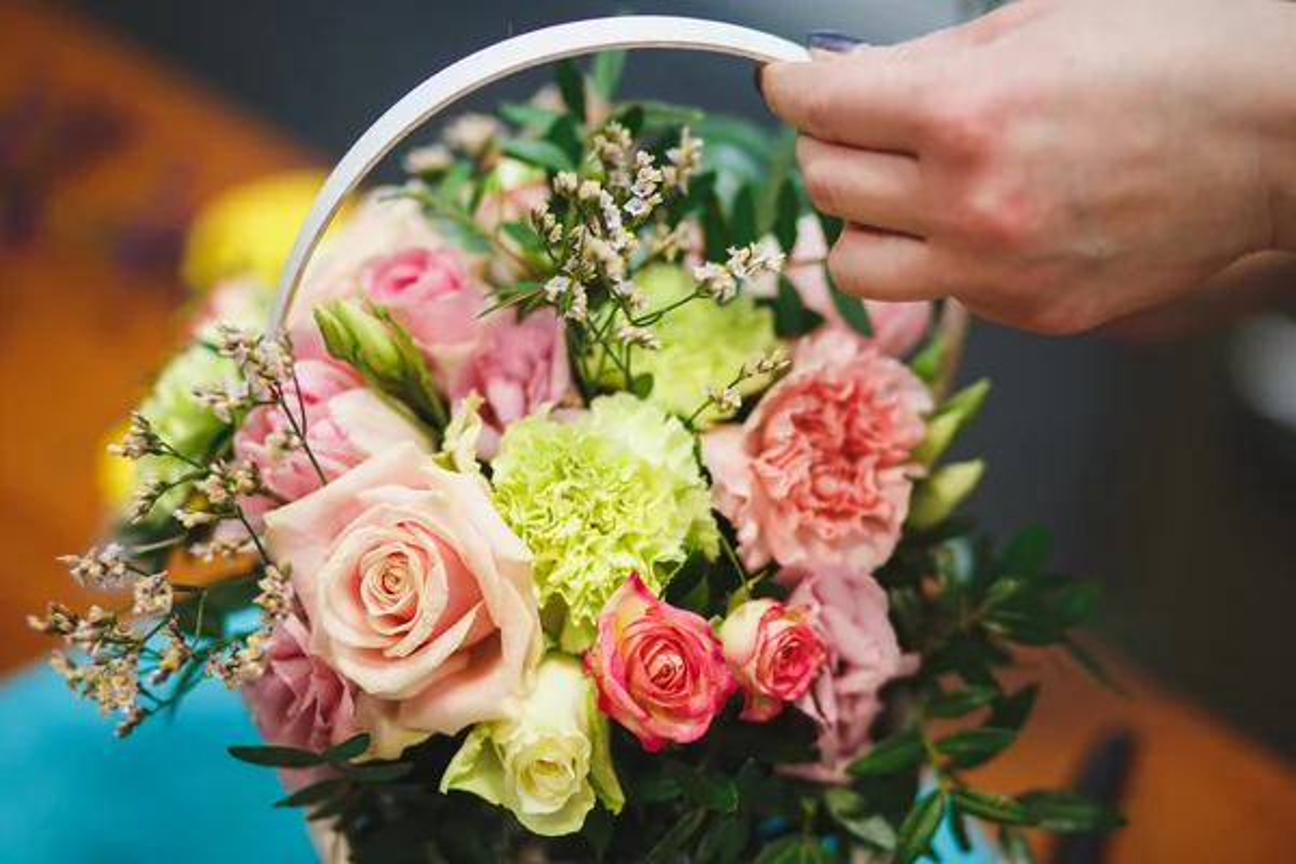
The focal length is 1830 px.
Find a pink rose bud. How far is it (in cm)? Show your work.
Position in the image: (657, 668)
Endpoints: (616, 590), (696, 739)
Size in the image = sqrt((696 - 616)^2 + (739 - 590)^2) = 169 px
True size ≈ 4.2 cm
Distance = focal length * true size / size in the image = 1830 * 4.2 / 169 = 45.5 cm
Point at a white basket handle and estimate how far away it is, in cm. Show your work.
Position in the image: (493, 72)
Endpoints: (281, 275), (765, 33)
Size in the image = sqrt((765 - 281)^2 + (275 - 33)^2) = 541 px
True size ≈ 13.9 cm
Distance = focal length * true size / size in the image = 1830 * 13.9 / 541 = 47.0 cm
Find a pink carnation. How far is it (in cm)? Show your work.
Position in the image: (824, 459)
Endpoints: (750, 569), (888, 357)
Size in the image = sqrt((888 - 750)^2 + (569 - 357)^2) = 253 px
True size ≈ 7.0 cm
Distance = focal length * true size / size in the image = 1830 * 7.0 / 253 = 50.6 cm
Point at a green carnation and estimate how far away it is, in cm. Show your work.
Position in the image: (603, 506)
Endpoints: (562, 646), (638, 400)
Size in the image = sqrt((638 - 562)^2 + (646 - 400)^2) = 257 px
True size ≈ 6.7 cm
Distance = focal length * true size / size in the image = 1830 * 6.7 / 257 = 47.7 cm
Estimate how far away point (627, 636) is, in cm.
45.5
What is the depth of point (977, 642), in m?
0.536
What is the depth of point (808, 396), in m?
0.508
